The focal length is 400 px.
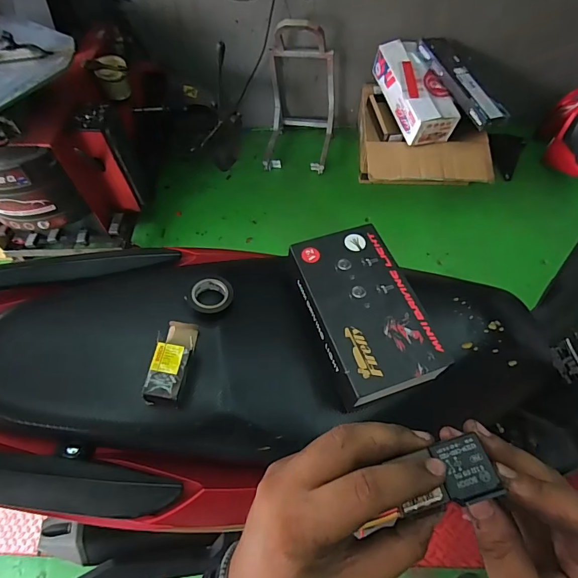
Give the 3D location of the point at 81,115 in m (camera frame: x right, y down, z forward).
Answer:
(-0.774, -0.647, 1.482)

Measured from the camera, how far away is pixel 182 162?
2079mm

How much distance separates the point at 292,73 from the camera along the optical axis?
2092mm

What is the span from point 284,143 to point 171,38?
76.7cm

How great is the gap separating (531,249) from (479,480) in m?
1.842

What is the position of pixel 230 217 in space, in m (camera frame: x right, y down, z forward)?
(-0.288, -0.353, 1.971)

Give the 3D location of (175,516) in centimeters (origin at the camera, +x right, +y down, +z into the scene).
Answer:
(-12.6, 25.4, 44.2)

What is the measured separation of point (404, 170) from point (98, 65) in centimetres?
135.5

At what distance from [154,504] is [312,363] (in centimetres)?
23.4

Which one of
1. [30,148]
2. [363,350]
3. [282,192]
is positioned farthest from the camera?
[282,192]

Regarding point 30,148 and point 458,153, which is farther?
point 458,153

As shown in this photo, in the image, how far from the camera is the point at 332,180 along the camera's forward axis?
205.7cm

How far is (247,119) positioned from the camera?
87.52 inches

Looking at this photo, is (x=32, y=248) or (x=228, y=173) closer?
(x=32, y=248)

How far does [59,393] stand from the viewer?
56.9 cm

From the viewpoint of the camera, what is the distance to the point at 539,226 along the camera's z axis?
175.0cm

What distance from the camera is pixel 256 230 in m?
1.932

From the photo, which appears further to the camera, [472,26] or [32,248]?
[472,26]

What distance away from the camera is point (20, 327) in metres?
0.530

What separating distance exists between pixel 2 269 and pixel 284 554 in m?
0.528

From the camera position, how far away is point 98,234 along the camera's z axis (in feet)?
5.722

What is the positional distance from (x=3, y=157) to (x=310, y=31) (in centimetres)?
132.1

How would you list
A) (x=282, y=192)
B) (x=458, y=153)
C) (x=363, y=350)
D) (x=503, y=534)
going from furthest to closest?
1. (x=282, y=192)
2. (x=458, y=153)
3. (x=363, y=350)
4. (x=503, y=534)
